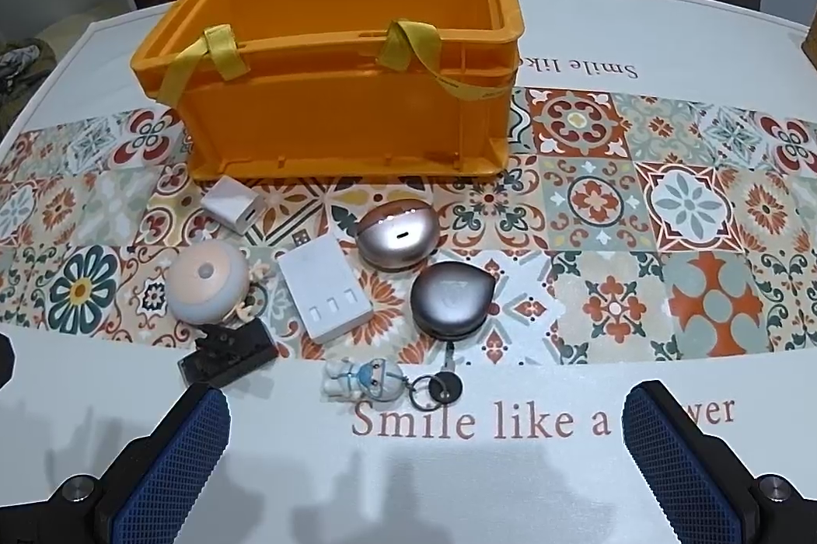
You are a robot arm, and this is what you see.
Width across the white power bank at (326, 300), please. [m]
I'd put it at 0.05 meters.
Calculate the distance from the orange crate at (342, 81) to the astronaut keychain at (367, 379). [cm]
Somewhere around 20 centimeters.
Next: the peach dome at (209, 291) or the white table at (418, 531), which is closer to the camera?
Pretty sure it's the white table.
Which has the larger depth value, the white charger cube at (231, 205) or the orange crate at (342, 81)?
The white charger cube is farther.
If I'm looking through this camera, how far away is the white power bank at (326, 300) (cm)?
I'd estimate 33 centimeters.
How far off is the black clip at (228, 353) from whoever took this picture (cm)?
Looks like 30 centimeters.
